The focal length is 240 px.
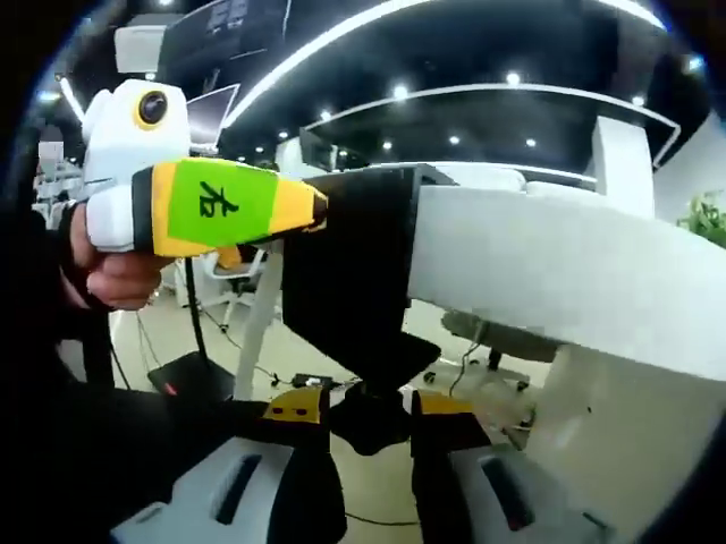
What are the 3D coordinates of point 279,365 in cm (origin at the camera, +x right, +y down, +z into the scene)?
(-48.6, 48.2, 110.7)

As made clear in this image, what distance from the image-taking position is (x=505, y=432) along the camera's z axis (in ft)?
2.410

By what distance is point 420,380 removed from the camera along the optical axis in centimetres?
113.3

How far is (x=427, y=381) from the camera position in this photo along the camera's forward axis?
1.121 metres

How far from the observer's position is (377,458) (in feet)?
2.110

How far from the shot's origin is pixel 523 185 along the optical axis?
29.59 inches

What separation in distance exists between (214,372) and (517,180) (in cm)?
146.3

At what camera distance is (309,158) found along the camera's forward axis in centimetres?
182.1

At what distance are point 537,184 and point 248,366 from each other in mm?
1144

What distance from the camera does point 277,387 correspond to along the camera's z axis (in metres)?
0.938

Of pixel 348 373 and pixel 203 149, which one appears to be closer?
pixel 203 149

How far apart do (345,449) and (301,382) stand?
41.2cm

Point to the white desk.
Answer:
[568, 262]

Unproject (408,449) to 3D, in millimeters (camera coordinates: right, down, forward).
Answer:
(129, 641, 687)

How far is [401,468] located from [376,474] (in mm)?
88

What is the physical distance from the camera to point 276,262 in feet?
1.934

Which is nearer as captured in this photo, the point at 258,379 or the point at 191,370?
the point at 191,370

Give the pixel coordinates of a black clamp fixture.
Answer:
[346, 272]

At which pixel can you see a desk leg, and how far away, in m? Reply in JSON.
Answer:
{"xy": [259, 324], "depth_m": 0.610}
